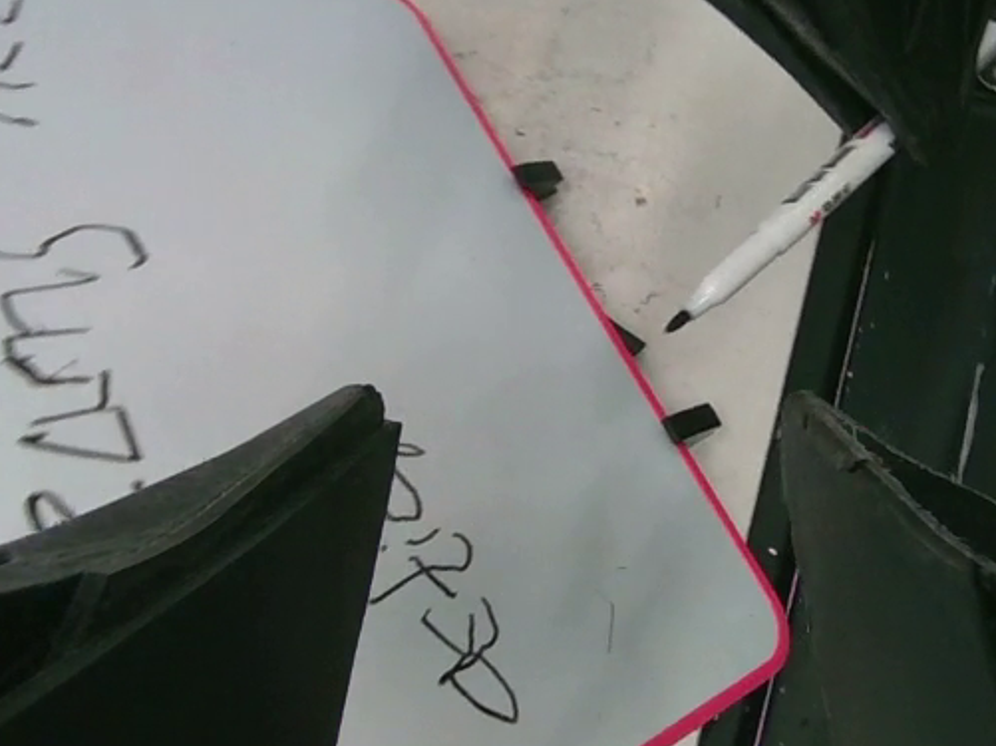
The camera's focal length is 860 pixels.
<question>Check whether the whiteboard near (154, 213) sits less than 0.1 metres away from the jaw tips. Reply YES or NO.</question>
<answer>NO</answer>
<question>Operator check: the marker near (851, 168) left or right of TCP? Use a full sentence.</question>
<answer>For alignment with the marker near (851, 168), the direction of travel is right.</answer>
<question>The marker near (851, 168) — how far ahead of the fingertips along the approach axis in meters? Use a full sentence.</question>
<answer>Moving straight along its axis, the tool tip reaches the level of the marker near (851, 168) after 0.088 metres.</answer>
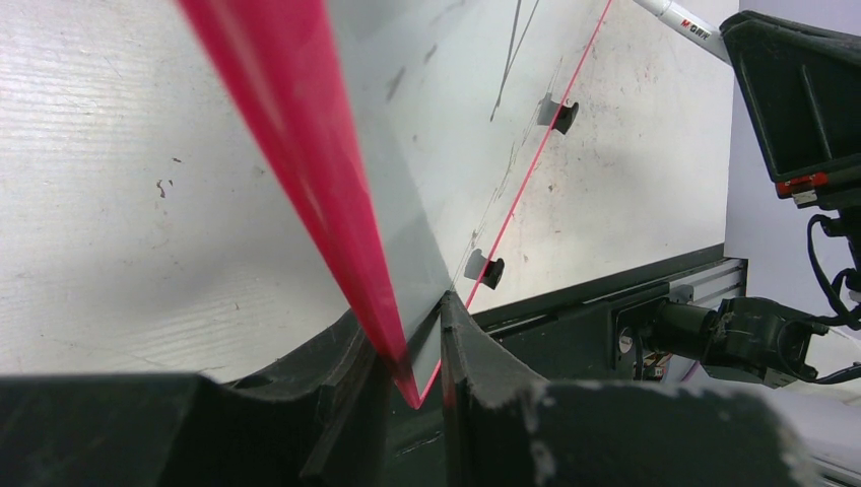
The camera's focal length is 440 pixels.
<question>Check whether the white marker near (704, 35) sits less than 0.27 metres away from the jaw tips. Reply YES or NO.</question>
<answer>YES</answer>
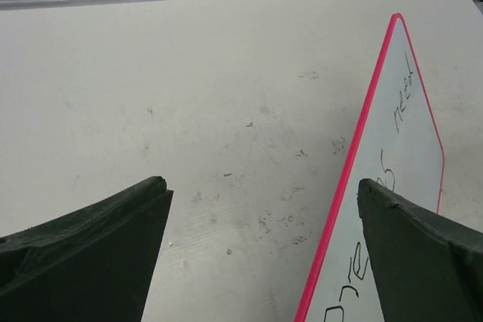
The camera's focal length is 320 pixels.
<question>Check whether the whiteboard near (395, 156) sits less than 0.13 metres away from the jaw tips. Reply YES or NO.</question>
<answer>NO</answer>
